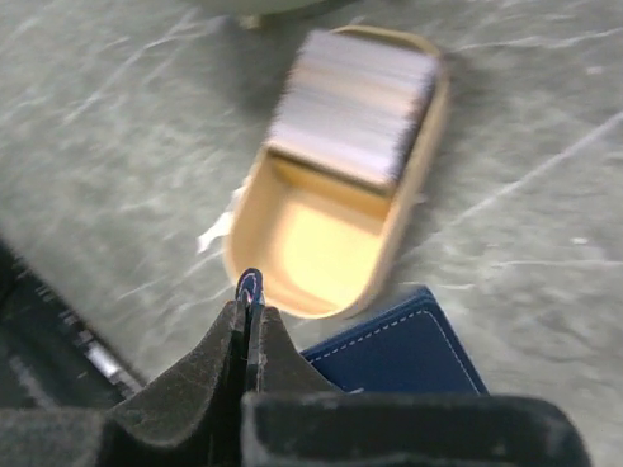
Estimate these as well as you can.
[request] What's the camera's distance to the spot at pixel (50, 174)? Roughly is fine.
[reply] The spot at pixel (50, 174) appears at a camera distance of 19 inches.
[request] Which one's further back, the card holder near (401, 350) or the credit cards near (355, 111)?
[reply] Of the card holder near (401, 350) and the credit cards near (355, 111), the one farther from the camera is the credit cards.
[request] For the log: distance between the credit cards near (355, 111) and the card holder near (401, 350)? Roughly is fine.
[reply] The credit cards near (355, 111) and the card holder near (401, 350) are 8 inches apart.
